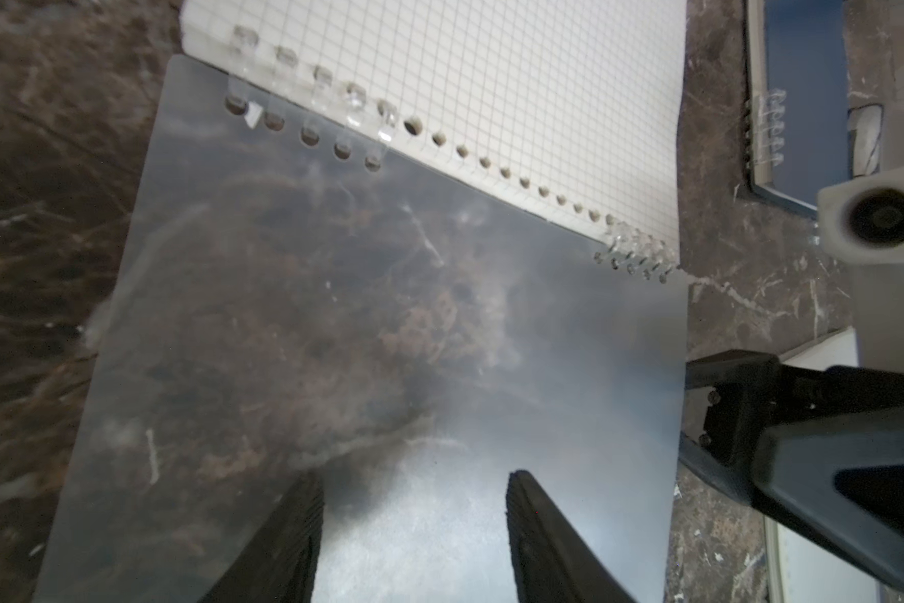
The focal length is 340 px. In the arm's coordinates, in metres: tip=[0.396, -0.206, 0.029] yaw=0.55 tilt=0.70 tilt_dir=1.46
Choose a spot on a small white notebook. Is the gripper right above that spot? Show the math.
Small white notebook: at (530, 85)
Where the gripper would land: (390, 467)
Gap right in the picture ≈ 0.058 m
Gap up in the picture ≈ 0.131 m
Picture right, in the arm's axes = (cos(yaw), sin(yaw)) = (cos(0.55), sin(0.55)) = (0.853, 0.523)
Picture up, in the arm's axes = (-sin(yaw), cos(yaw)) = (-0.523, 0.853)
Move = gap right × picture right + gap up × picture up = 0.058 × (0.853, 0.523) + 0.131 × (-0.523, 0.853) = (-0.019, 0.142) m
New position = tip + move = (0.396, -0.206) + (-0.019, 0.142) = (0.377, -0.064) m
Distance to move = √((-0.019)² + 0.142²) = 0.143 m
Lined up (within 0.02 m)? 0.143 ≥ 0.02, so no
